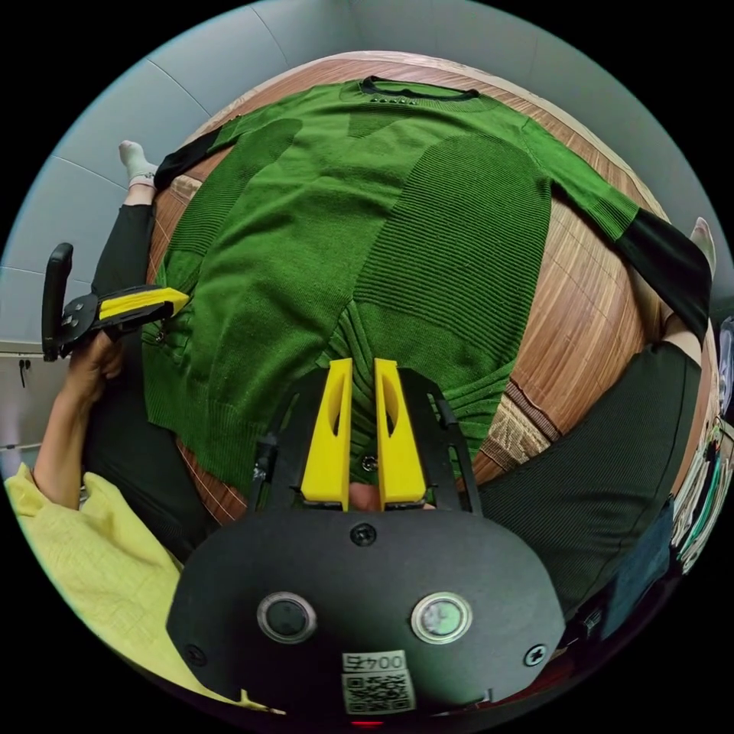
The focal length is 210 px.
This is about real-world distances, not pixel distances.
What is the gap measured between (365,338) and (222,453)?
0.245 metres

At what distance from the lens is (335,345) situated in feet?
0.651

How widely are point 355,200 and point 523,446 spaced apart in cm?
32.8

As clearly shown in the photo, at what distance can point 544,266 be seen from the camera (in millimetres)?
179

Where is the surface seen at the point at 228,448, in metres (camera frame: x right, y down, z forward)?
(-0.184, 0.097, 0.233)

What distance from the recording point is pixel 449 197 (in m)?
0.186

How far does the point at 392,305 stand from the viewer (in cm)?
19.4

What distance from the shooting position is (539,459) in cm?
18.0

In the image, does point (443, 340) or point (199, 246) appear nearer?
point (443, 340)

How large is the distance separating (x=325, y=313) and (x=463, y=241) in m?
0.161

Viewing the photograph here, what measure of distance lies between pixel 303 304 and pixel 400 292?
9.4 centimetres

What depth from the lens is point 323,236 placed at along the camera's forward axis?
203mm

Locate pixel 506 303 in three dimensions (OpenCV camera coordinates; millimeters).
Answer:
(137, -70, 183)

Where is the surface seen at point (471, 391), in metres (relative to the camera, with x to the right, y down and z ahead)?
(0.093, 0.016, 0.184)

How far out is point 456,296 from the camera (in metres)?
0.188

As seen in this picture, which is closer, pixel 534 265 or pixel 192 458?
pixel 534 265

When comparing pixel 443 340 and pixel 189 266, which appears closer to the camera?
pixel 443 340

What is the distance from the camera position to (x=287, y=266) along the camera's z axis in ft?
0.665

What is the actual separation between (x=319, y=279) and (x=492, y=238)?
0.624 feet

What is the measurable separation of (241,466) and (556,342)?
403mm

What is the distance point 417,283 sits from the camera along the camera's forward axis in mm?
192
